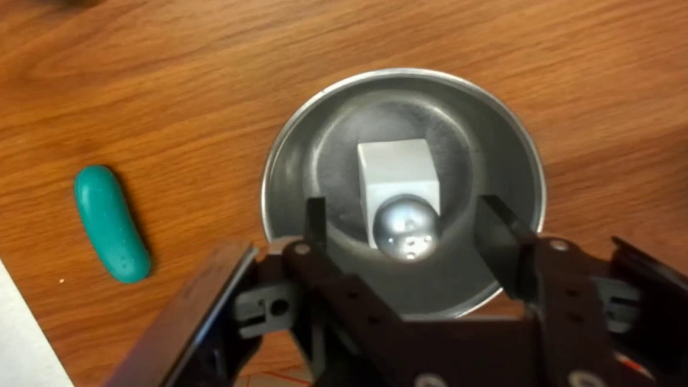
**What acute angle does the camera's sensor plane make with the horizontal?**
Approx. 21 deg

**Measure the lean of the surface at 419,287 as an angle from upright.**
Approx. 21 deg

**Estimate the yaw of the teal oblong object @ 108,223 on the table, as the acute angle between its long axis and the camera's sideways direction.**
Approx. 76 deg

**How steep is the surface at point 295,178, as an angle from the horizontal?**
Approx. 71 deg

